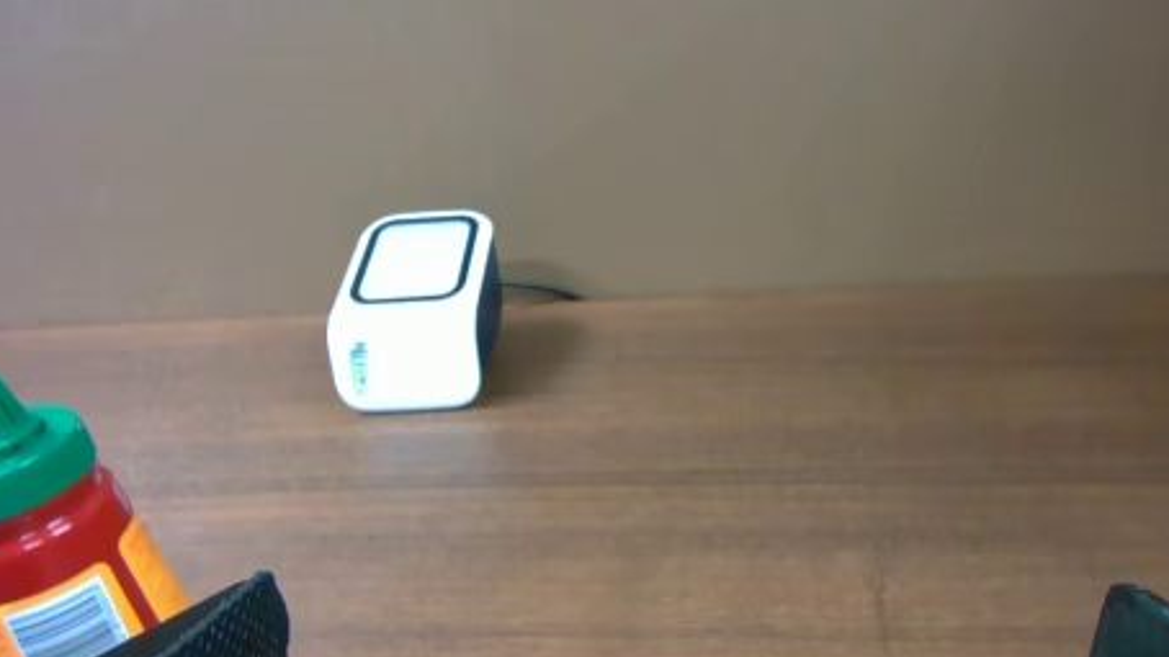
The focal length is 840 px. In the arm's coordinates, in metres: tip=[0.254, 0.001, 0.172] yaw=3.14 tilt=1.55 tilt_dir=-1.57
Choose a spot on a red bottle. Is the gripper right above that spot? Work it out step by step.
Red bottle: pixel (47, 575)
Going straight down, the gripper lands: below the picture
Gap right in the picture: about -0.164 m
Gap up in the picture: about 0.088 m
Picture right, in the arm's axes = (cos(yaw), sin(yaw)) = (cos(3.14), sin(3.14)) = (-1.000, 0.002)
Picture up, in the arm's axes = (-sin(yaw), cos(yaw)) = (-0.002, -1.000)
Move = gap right * picture right + gap up * picture up = -0.164 * (-1.000, 0.002) + 0.088 * (-0.002, -1.000) = (0.164, -0.088) m
Goal = tip + move = (0.254, 0.001) + (0.164, -0.088) = (0.418, -0.087) m
Length of the move = sqrt(0.164^2 + (-0.088)^2) = 0.186 m
Lined up (within 0.02 m)? 0.186 >= 0.02, so no
